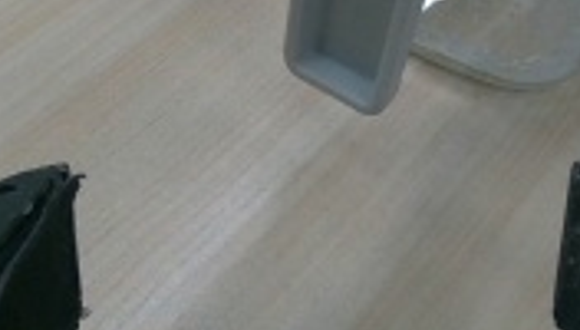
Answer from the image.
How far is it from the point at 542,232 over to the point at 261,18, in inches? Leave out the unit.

3.2

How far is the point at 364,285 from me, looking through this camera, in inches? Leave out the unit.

5.5

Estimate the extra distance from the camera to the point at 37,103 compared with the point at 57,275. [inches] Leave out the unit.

2.9

